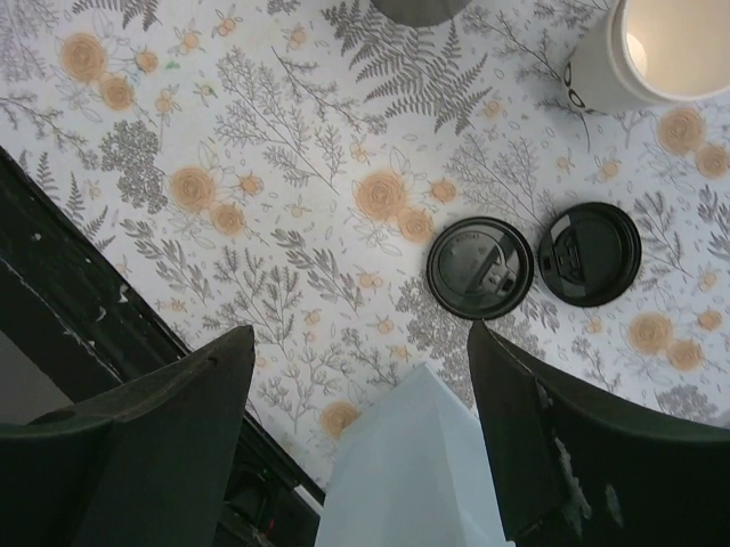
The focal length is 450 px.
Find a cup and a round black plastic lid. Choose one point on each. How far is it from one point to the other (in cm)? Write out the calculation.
Cup: at (655, 51), depth ~ 33.2 cm
Round black plastic lid: at (480, 268), depth ~ 40.4 cm
Difference across the image ~ 19.7 cm
Depth difference = 40.4 - 33.2 = 7.2 cm
Distance = sqrt(difference across the image**2 + depth difference**2) = sqrt(19.7**2 + 7.2**2) = 21.0 cm
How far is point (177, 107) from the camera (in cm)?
39.6
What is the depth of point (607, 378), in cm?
42.3
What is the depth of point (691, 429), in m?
0.068
